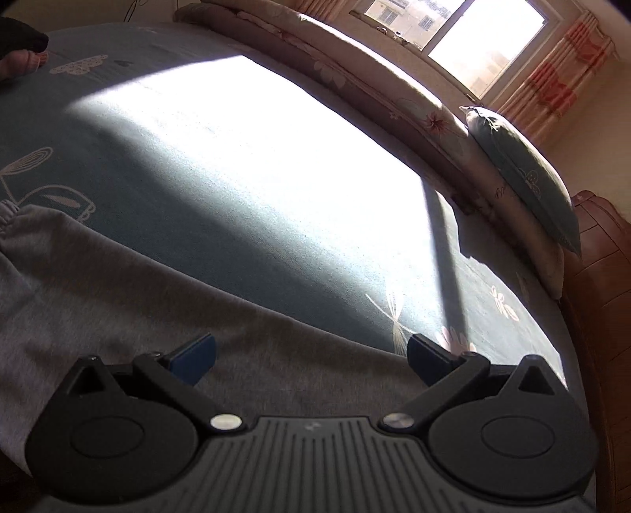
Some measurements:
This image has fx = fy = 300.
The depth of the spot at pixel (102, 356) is 14 centimetres.
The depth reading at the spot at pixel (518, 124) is 170 centimetres.
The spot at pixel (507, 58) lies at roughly 159 centimetres from the camera.
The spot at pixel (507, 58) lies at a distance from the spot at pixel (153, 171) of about 279 centimetres.
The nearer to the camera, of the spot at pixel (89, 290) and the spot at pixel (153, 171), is the spot at pixel (89, 290).
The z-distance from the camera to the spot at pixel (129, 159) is 24 centimetres.
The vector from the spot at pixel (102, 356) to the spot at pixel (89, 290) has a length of 5 centimetres.
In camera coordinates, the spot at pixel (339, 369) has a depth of 23 centimetres.
